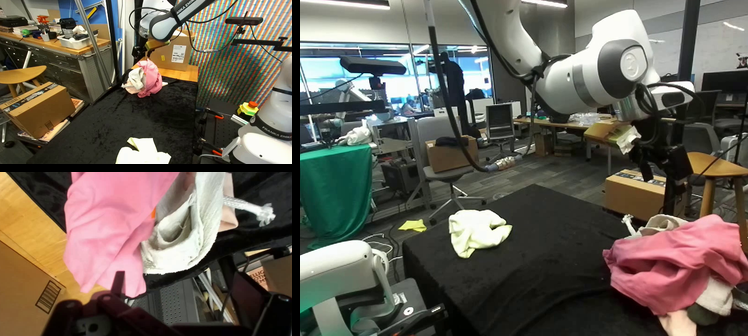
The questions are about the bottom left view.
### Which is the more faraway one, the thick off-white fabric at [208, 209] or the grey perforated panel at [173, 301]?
the grey perforated panel

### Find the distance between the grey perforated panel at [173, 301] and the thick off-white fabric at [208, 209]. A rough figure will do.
about 1034 mm

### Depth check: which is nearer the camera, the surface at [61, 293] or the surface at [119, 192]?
the surface at [119, 192]

